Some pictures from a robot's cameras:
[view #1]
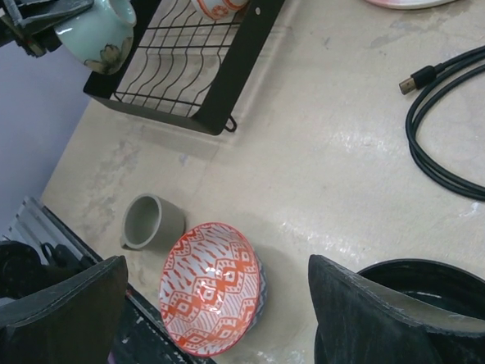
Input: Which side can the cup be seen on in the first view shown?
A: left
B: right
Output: A
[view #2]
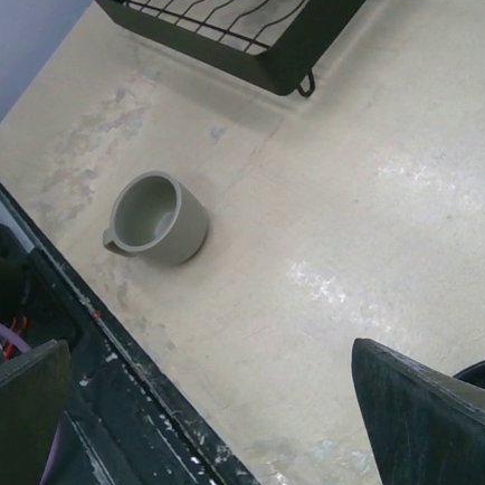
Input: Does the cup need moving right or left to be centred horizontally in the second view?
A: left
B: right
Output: B
